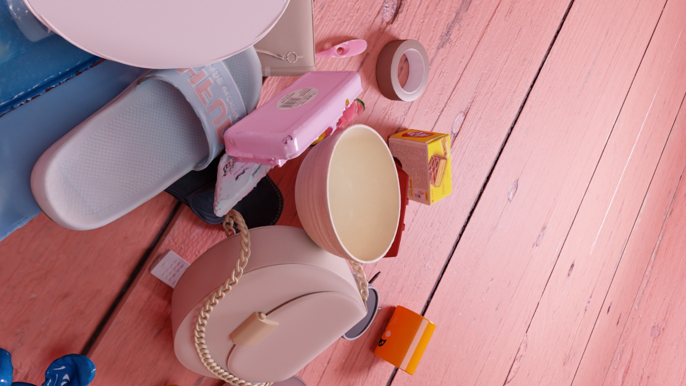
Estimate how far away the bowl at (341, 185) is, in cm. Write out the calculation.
Edge pixels: (354, 124), (355, 261)
True size ≈ 15.4 cm
Apparent size = √((355 - 354)² + (261 - 124)²) = 137 px
Focal length ≈ 490 px
Distance from the camera = focal length · true size / apparent size = 490 · 15.4 / 137 = 55.1 cm
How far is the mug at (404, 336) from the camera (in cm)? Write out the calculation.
Edge pixels: (417, 313), (392, 364)
True size ≈ 10.3 cm
Apparent size = √((417 - 392)² + (364 - 313)²) = 57 px
Distance from the camera = focal length · true size / apparent size = 490 · 10.3 / 57 = 88.5 cm
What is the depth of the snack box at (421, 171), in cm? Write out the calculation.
Edge pixels: (421, 130), (421, 203)
True size ≈ 11.9 cm
Apparent size = 203 - 130 = 73 px
Distance from the camera = focal length · true size / apparent size = 490 · 11.9 / 73 = 79.9 cm
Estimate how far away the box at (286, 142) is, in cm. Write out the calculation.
Edge pixels: (215, 184), (360, 75)
True size ≈ 19.2 cm
Apparent size = √((360 - 215)² + (184 - 75)²) = 181 px
Distance from the camera = focal length · true size / apparent size = 490 · 19.2 / 181 = 52.0 cm
